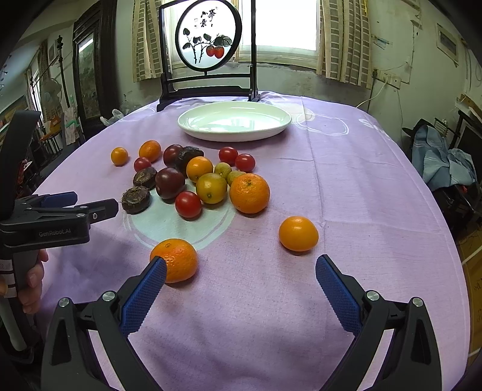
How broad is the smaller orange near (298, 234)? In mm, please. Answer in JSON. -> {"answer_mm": 38}
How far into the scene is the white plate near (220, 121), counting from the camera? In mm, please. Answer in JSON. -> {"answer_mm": 422}
